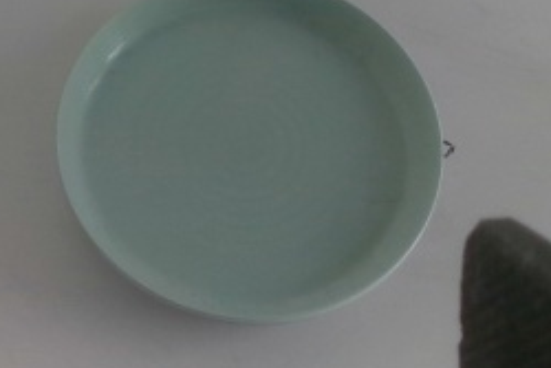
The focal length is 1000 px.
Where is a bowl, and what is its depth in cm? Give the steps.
Position in the image: (254, 144)
Edges: (58, 148), (441, 148)
Size in the image = 441 - 58 = 383 px
Actual size ≈ 18.6 cm
Depth = focal length · actual size / size in the image = 1000 · 18.6 / 383 = 48.6 cm
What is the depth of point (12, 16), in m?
0.58
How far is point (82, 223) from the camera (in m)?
0.47
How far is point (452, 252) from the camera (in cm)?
47.9
